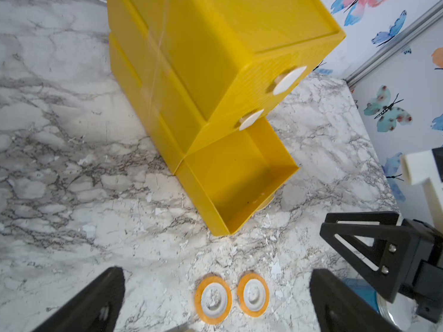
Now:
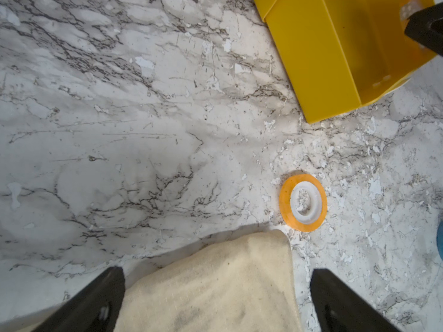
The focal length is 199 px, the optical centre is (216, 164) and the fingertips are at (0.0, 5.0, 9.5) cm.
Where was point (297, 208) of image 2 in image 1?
[209, 304]
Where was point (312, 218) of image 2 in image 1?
[221, 311]
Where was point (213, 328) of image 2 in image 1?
out of view
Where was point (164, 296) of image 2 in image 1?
out of view
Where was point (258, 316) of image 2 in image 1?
out of view
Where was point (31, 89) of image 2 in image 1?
[8, 271]
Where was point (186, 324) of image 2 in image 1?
out of view
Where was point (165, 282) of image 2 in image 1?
out of view
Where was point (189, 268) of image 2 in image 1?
out of view
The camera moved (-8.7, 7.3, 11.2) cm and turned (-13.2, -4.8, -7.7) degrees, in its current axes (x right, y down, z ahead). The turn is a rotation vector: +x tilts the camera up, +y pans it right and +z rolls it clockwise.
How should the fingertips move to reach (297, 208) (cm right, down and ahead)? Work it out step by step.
Same point in image 1: (209, 304)
Lens distortion: small
With the camera's turn undone = (209, 304) rotated by (13.2, 4.8, 7.7) degrees = (212, 243)
Parallax in x = 212 - 297 = -85 px
Pixels from centre = 212 - 216 = -4 px
Depth = (focal length * move right - pixels from centre * move ahead) / parallax = (199 * (-8.7) - (-4) * 11.2) / (-85) = (-1731.3 - (-44.8)) / (-85) = -1686.5 / (-85) = 19.8 cm
Right of the camera ≈ 8.0 cm
Down from the camera ≈ 4.0 cm
From the fingertips = (right, down, depth) - fingertips = (8.0, 4.0, 19.8) - (0.0, 5.0, 9.5) = (8.0, -1.0, 10.3) cm
Between the fingers? no
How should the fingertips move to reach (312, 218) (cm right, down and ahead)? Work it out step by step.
Same point in image 1: (221, 311)
Lens distortion: small
With the camera's turn undone = (221, 311) rotated by (13.2, 4.8, 7.7) degrees = (222, 250)
Parallax in x = 222 - 312 = -90 px
Pixels from centre = 222 - 216 = 6 px
Depth = (focal length * move right - pixels from centre * move ahead) / parallax = (199 * (-8.7) - 6 * 11.2) / (-90) = (-1731.3 - 67.2) / (-90) = -1798.5 / (-90) = 20.0 cm
Right of the camera ≈ 9.6 cm
Down from the camera ≈ 5.0 cm
From the fingertips = (right, down, depth) - fingertips = (9.6, 5.0, 20.0) - (0.0, 5.0, 9.5) = (9.6, 0.0, 10.5) cm
Between the fingers? no
